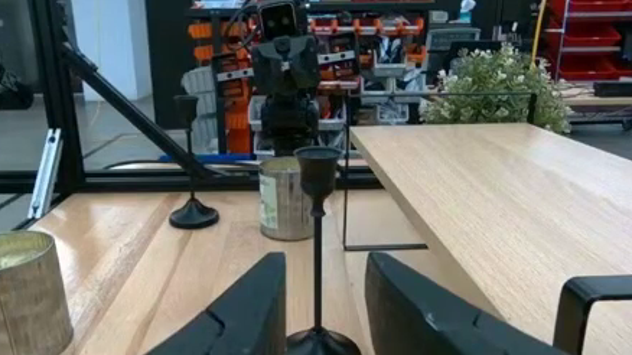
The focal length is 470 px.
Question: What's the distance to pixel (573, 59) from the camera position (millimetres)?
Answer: 4263 mm

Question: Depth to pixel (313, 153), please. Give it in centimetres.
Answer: 35.7 cm

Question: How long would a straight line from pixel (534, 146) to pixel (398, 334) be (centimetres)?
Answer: 42.9 cm

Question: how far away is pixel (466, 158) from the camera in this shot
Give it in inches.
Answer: 16.7 in

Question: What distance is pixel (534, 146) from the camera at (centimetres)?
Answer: 46.3 cm

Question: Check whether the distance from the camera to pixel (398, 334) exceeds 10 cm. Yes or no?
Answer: no

